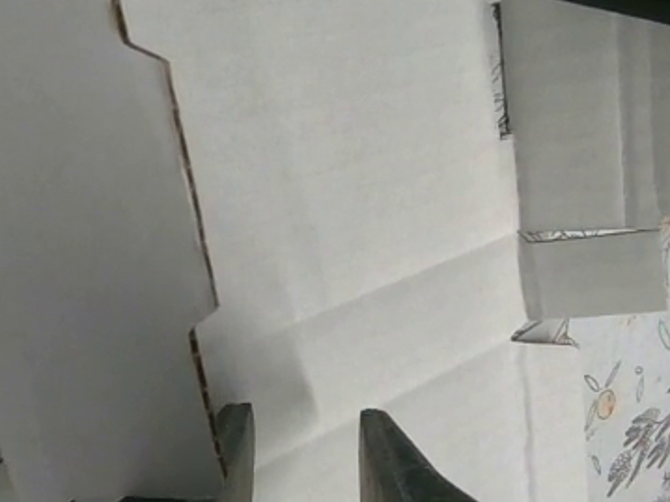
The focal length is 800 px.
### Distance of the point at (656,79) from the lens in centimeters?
17.7 cm

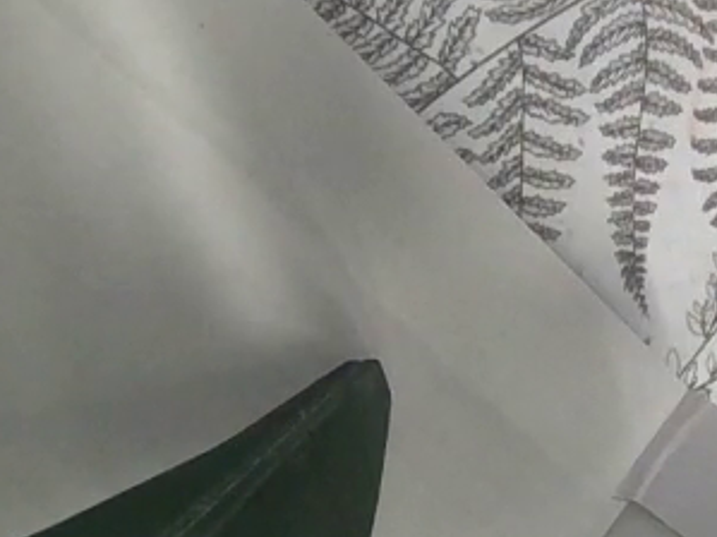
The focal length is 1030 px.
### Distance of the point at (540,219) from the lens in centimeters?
16.4 cm

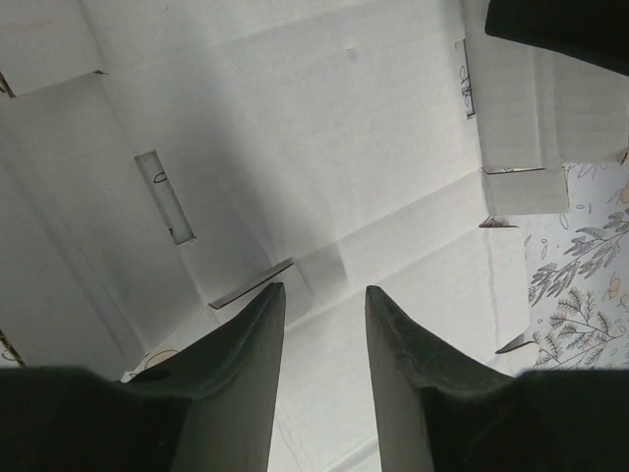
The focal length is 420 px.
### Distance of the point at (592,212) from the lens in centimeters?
22.8 cm

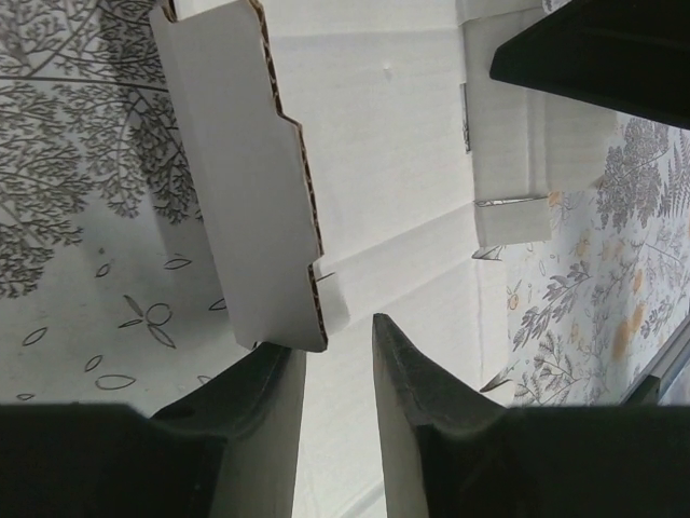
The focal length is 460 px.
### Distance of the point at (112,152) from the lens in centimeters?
11.6 cm

